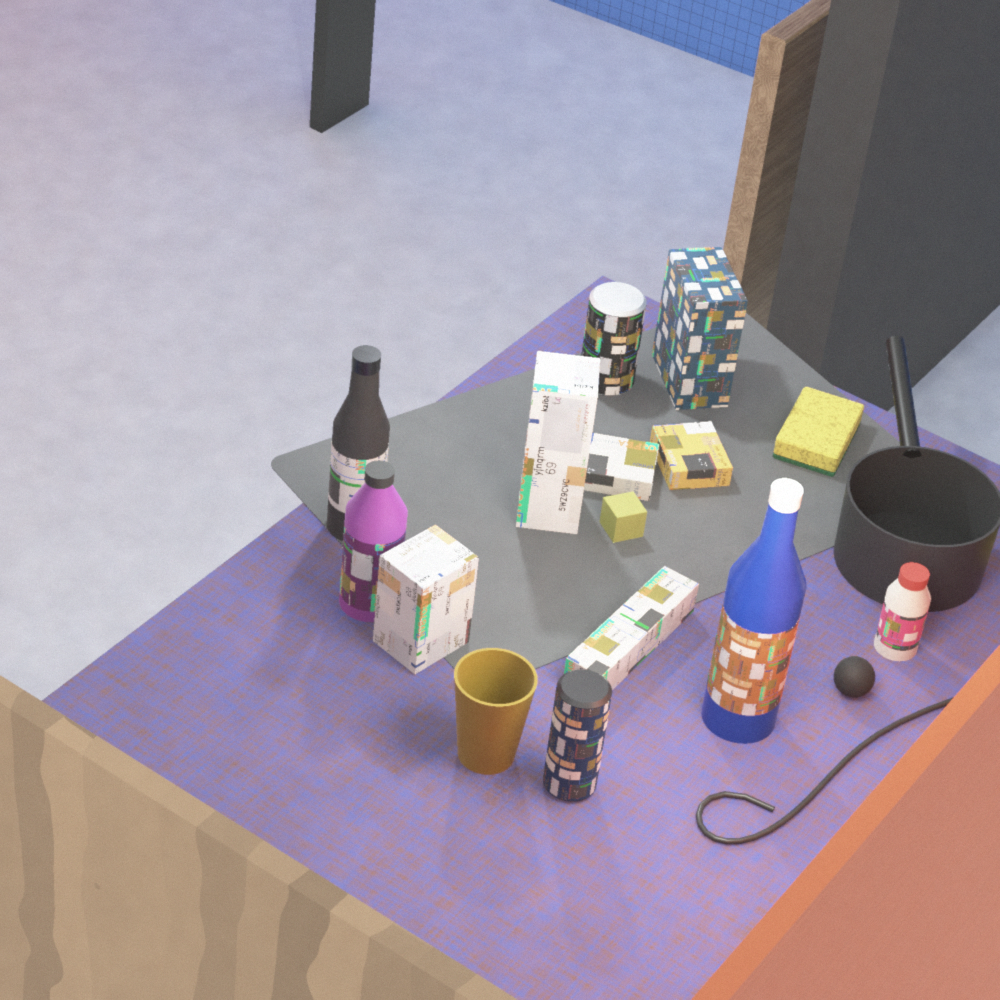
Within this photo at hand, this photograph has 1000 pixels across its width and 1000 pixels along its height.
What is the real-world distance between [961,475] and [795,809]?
1.656 feet

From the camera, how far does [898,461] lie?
2.775 meters

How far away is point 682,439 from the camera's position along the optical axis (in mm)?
2849

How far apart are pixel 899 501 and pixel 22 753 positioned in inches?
51.40

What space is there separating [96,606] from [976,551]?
5.621ft

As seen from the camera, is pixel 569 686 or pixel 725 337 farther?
pixel 725 337

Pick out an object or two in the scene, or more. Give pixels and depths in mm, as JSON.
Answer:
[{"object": "bottle", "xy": [903, 614], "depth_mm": 2598}, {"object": "ball", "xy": [854, 676], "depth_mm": 2561}]

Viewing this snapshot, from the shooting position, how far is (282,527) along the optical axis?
2712mm

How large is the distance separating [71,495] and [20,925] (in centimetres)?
228.0

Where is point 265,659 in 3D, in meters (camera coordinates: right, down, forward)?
(-0.238, 0.162, 2.552)

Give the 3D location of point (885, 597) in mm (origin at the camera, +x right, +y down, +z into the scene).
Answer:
(401, 101, 2617)

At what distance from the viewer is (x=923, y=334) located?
449.4cm

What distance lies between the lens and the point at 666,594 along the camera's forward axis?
262.3 centimetres

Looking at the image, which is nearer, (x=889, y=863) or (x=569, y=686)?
(x=889, y=863)

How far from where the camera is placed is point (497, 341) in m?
4.580

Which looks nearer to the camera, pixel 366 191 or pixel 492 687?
pixel 492 687

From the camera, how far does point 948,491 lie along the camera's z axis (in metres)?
2.786

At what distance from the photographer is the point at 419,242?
15.756ft
